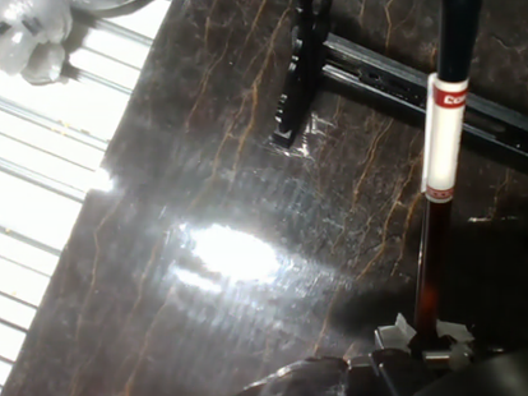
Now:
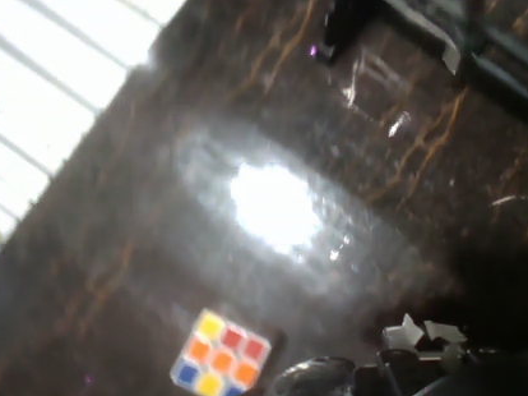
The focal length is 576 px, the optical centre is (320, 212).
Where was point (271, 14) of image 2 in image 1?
[217, 109]
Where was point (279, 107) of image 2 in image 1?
[248, 201]
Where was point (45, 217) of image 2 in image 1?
[28, 375]
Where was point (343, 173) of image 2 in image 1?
[330, 252]
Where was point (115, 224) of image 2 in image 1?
[105, 363]
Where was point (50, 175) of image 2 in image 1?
[23, 329]
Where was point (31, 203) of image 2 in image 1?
[10, 364]
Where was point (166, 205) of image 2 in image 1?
[155, 329]
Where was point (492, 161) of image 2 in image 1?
[472, 204]
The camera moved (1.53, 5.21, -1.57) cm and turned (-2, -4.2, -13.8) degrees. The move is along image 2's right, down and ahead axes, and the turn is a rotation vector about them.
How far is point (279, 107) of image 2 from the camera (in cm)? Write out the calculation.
In image 1: (248, 201)
Lens distortion: small
Without the rotation = (248, 201) rotated by (2, 4.2, 13.8) degrees = (297, 169)
Parallax in y = 169 - 107 = 62 px
Pixels from centre = 169 - 212 = -43 px
Depth = (focal length · move down - pixels from centre · move ahead) / parallax = (576 · 5.21 - (-43) · (-1.57)) / 62 = (3000.96 - 67.51) / 62 = 2933.45 / 62 = 47.3 cm
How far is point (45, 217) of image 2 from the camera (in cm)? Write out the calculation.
In image 1: (28, 375)
Lens distortion: small
Without the rotation = (28, 375) rotated by (2, 4.2, 13.8) degrees = (54, 282)
Parallax in y = 282 - 217 = 65 px
Pixels from centre = 282 - 212 = 70 px
Depth = (focal length · move down - pixels from centre · move ahead) / parallax = (576 · 5.21 - 70 · (-1.57)) / 65 = (3000.96 - (-109.9)) / 65 = 3110.86 / 65 = 47.9 cm
